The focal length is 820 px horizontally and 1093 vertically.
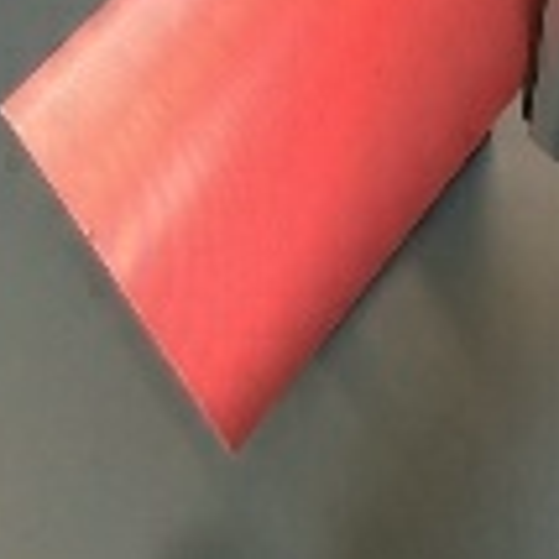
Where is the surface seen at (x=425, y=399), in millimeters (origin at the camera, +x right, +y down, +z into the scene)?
(47, 29, 263)

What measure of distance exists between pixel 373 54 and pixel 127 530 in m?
0.18

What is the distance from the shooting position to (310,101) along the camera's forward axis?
0.12 metres

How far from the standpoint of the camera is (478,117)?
0.14 meters

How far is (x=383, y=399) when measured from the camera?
266 mm

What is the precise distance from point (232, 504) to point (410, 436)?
5.7 centimetres

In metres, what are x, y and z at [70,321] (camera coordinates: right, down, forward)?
(-0.073, 0.010, 0.308)

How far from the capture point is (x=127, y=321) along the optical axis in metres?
0.30

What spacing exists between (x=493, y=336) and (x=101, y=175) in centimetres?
17.8

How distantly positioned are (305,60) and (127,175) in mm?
28

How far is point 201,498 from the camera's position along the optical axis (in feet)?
0.89

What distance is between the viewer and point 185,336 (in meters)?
0.12

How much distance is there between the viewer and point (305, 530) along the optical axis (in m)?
0.26

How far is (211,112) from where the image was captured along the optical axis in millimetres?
116

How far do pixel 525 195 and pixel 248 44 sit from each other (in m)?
0.19

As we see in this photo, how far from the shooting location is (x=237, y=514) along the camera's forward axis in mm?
266

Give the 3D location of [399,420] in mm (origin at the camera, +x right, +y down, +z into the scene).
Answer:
(39, 33, 263)

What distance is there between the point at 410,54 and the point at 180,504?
17.6cm
